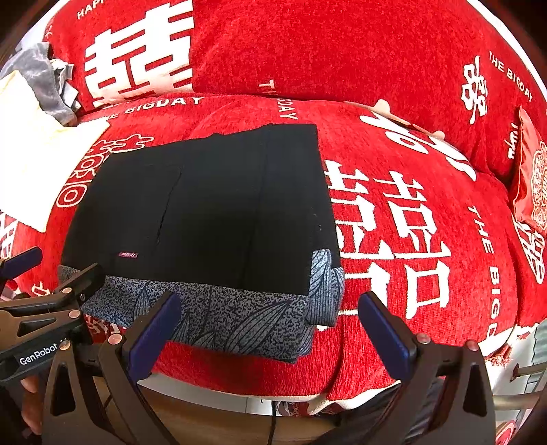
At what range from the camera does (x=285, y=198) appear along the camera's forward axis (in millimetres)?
157

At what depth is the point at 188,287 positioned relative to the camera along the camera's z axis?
13.4 cm

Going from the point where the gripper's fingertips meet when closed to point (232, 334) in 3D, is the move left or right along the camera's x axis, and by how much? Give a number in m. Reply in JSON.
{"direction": "left", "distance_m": 0.023}

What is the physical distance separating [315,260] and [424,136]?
0.540 metres

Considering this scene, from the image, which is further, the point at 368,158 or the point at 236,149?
the point at 368,158

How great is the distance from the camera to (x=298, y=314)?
0.373ft

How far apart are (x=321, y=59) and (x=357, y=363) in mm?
495

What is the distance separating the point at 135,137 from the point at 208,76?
215 millimetres

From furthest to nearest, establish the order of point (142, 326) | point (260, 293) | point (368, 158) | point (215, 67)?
point (215, 67), point (368, 158), point (260, 293), point (142, 326)

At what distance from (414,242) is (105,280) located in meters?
0.328

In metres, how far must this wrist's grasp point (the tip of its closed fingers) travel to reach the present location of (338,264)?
0.054

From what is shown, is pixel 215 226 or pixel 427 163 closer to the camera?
pixel 215 226

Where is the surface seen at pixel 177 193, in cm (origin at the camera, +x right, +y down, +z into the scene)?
(-7.8, -3.5, 16.8)

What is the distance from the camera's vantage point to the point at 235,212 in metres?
0.154

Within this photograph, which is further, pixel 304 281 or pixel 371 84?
pixel 371 84

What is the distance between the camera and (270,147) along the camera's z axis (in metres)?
0.174

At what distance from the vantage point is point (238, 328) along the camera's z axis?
0.116 meters

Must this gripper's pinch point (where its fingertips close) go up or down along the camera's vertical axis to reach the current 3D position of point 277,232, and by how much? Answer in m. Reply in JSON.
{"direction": "up", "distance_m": 0.038}

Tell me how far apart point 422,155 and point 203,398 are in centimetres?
88.0

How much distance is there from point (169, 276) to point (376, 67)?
19.51 inches

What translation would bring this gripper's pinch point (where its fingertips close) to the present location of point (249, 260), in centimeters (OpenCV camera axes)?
(-1.3, -1.9, 0.8)

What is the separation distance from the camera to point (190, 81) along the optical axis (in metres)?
0.383

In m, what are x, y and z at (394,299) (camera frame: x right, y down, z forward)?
(0.134, 0.069, 0.188)

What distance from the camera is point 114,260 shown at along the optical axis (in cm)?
14.6

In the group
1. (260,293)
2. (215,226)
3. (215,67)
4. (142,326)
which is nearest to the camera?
(142,326)

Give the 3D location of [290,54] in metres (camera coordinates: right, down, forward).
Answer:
(0.043, -0.357, 0.304)

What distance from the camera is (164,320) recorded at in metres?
0.088
